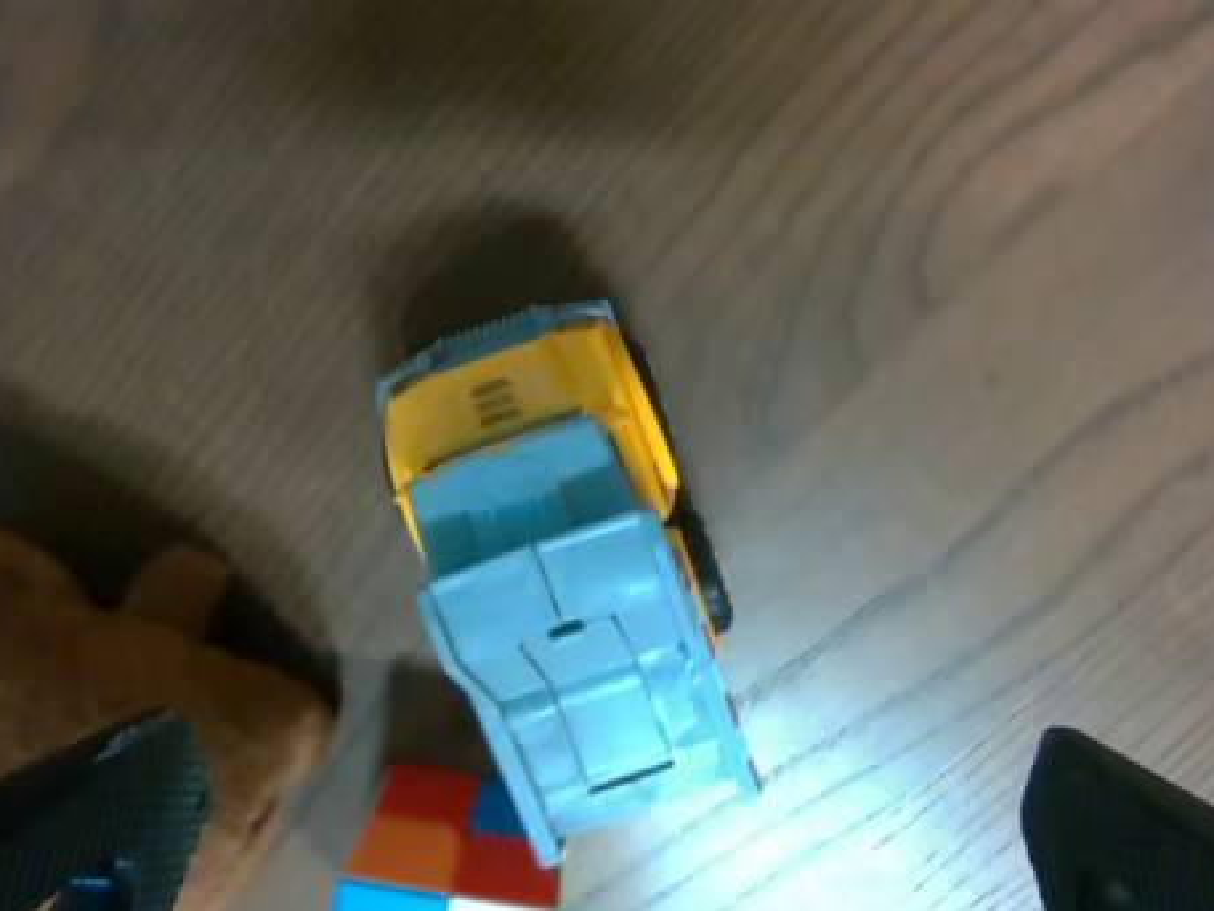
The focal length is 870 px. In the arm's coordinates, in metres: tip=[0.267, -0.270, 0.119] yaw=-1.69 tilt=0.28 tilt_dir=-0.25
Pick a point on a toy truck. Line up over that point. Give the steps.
Toy truck: pixel (559, 585)
Where the gripper would land: (590, 621)
Offset right in the picture ~ -0.006 m
Offset up in the picture ~ 0.006 m
Picture right, in the arm's axes = (cos(yaw), sin(yaw)) = (cos(-1.69), sin(-1.69)) = (-0.119, -0.993)
Picture up, in the arm's axes = (-sin(yaw), cos(yaw)) = (0.993, -0.119)
Move = offset right * picture right + offset up * picture up = -0.006 * (-0.119, -0.993) + 0.006 * (0.993, -0.119) = (0.007, 0.005) m
New position = tip + move = (0.267, -0.270) + (0.007, 0.005) = (0.274, -0.265) m
Length of the move = sqrt(0.007**2 + 0.005**2) = 0.009 m
Lined up before the move (within 0.02 m)? 0.009 < 0.02, so yes
